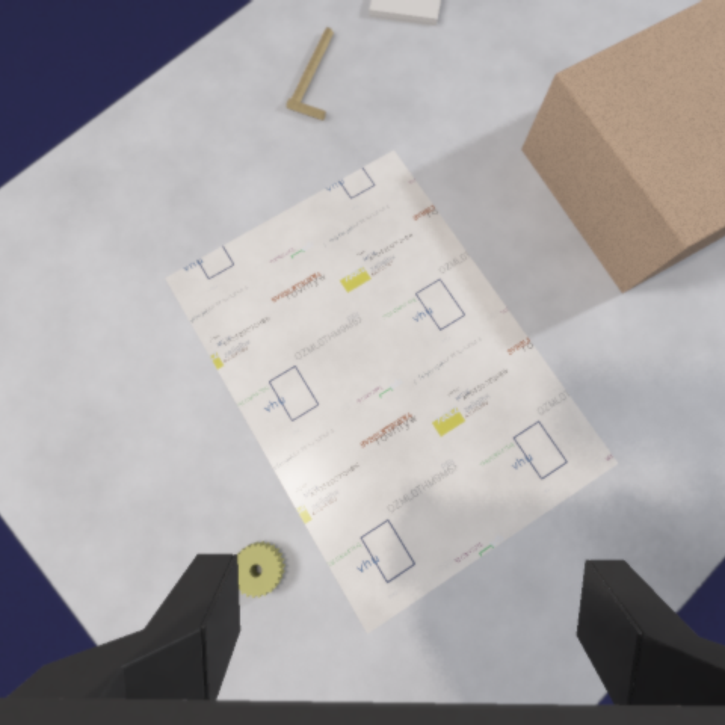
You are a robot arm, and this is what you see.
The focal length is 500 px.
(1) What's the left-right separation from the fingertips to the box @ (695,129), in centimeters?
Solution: 19.9 cm right
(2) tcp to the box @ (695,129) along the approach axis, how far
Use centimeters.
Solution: ~23.0 cm
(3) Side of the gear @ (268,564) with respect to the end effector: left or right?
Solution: left
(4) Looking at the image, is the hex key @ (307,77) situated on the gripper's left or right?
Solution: left
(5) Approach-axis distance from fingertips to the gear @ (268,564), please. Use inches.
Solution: ~7.2 in
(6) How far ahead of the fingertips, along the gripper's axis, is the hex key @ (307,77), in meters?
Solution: ~0.344 m
